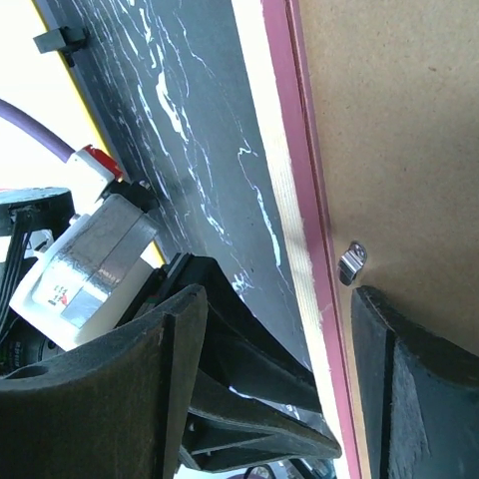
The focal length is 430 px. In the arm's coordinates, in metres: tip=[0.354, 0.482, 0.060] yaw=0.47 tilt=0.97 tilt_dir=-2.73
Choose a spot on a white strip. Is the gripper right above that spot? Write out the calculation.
White strip: pixel (290, 217)
Spot straight below the gripper: (317, 272)
Offset right in the picture ≈ -0.013 m
Offset up in the picture ≈ 0.018 m
Picture right, in the arm's axes = (cos(yaw), sin(yaw)) = (cos(0.47), sin(0.47)) = (0.892, 0.453)
Picture up, in the arm's axes = (-sin(yaw), cos(yaw)) = (-0.453, 0.892)
Move = offset right · picture right + offset up · picture up = -0.013 · (0.892, 0.453) + 0.018 · (-0.453, 0.892) = (-0.020, 0.010) m
New position = tip + move = (0.354, 0.482) + (-0.020, 0.010) = (0.334, 0.492) m
Distance to move = √((-0.020)² + 0.010²) = 0.022 m
Lined up (within 0.02 m)? 0.022 ≥ 0.02, so no
